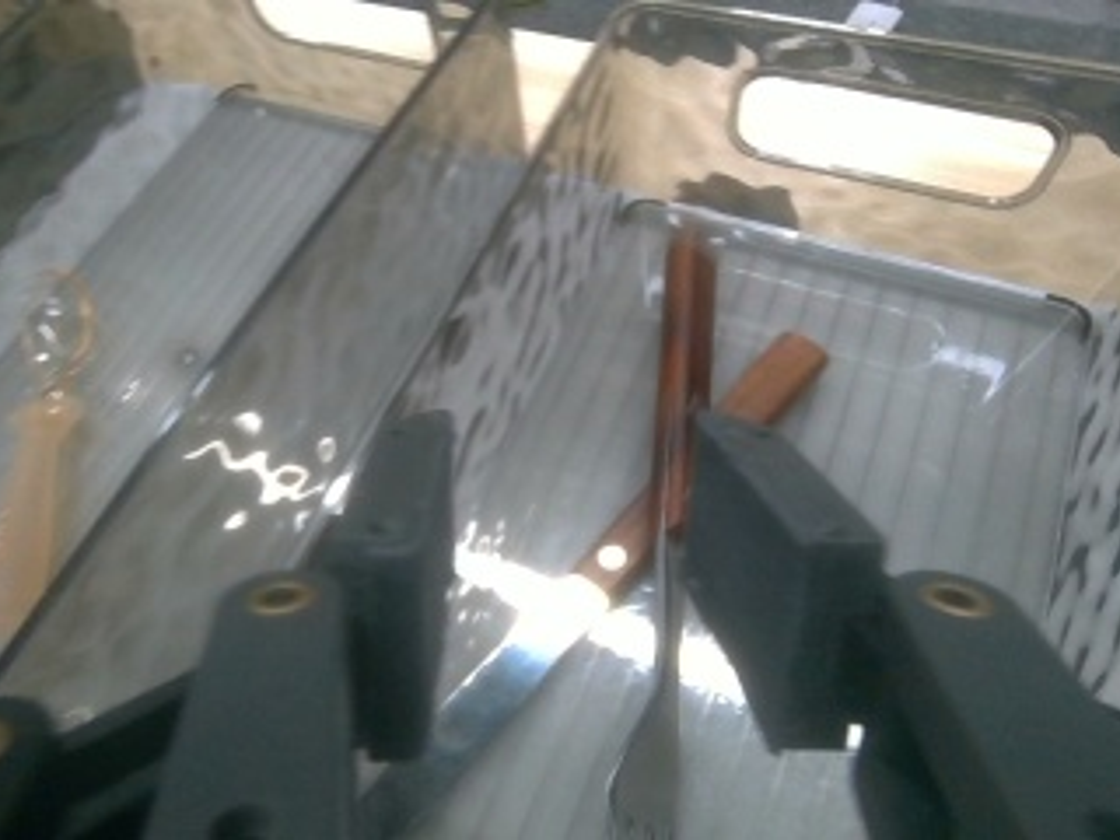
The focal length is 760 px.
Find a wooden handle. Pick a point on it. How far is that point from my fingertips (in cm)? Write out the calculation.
Where the fingertips would meet: at (563, 465), depth ≈ 11.2 cm
Wooden handle: at (22, 551), depth ≈ 23.2 cm
Ahead = object depth - fingertip depth = 23.2 - 11.2 = 12.0 cm
Right of the fingertips ≈ -15.6 cm
Down from the fingertips ≈ 3.4 cm
Total distance = √(ahead² + right² + down²) = √(12.0² + (-15.6)² + 3.4²) = 20.0 cm
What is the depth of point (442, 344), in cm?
17.1
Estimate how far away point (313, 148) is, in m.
0.31
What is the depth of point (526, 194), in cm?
18.7
